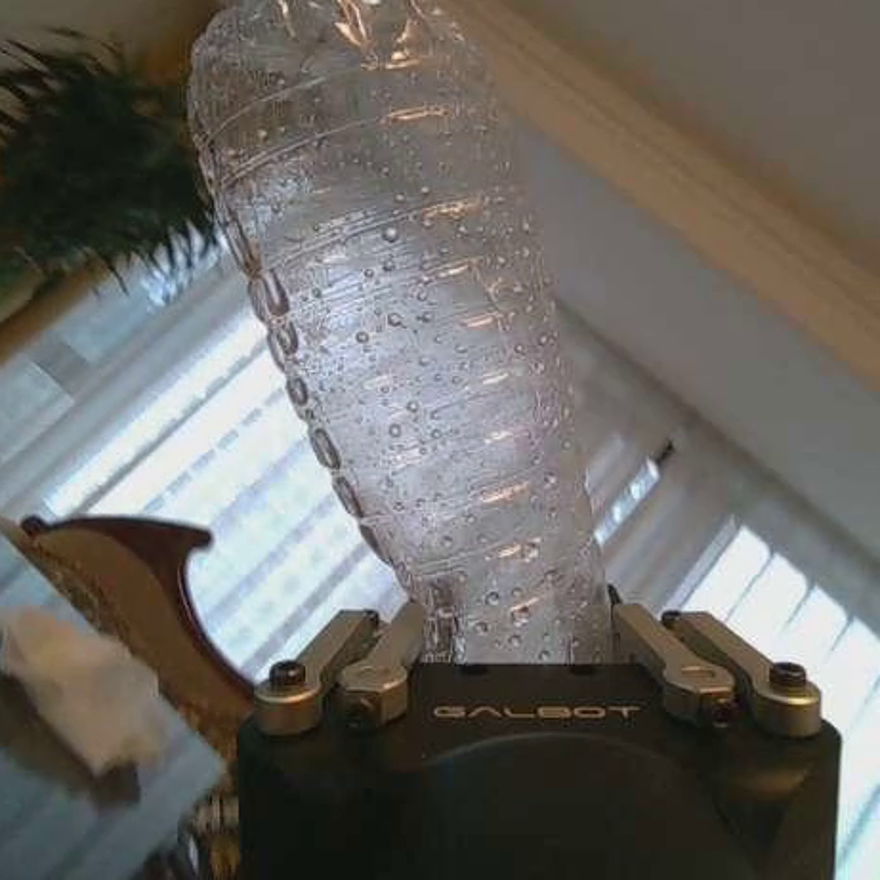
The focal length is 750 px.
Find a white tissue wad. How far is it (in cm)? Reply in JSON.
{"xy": [90, 690], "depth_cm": 43.9}
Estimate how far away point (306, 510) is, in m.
2.534
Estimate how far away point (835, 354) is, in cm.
189.2
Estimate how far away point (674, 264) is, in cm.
206.0
